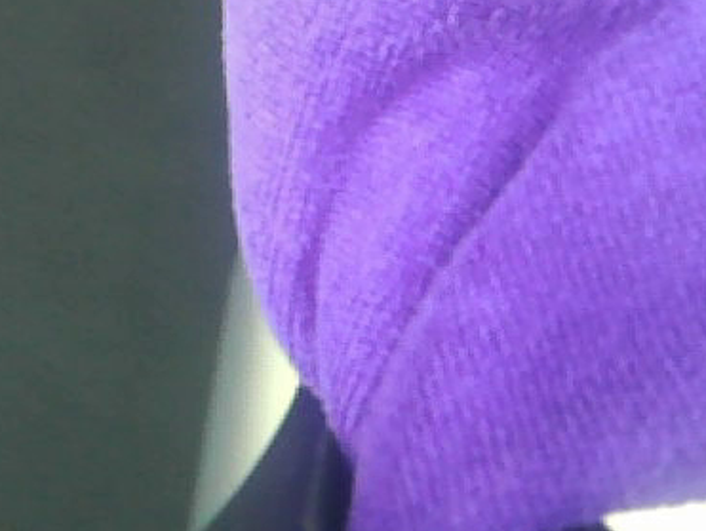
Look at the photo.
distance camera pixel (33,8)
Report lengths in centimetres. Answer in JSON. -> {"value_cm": 54.0}
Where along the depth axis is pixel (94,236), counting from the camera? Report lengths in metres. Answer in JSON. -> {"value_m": 0.507}
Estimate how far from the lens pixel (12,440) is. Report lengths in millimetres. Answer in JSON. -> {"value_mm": 471}
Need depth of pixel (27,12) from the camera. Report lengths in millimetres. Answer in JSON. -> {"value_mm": 540}
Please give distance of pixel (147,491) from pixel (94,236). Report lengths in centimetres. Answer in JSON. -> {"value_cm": 13.7}
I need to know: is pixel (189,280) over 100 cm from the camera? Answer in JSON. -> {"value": false}
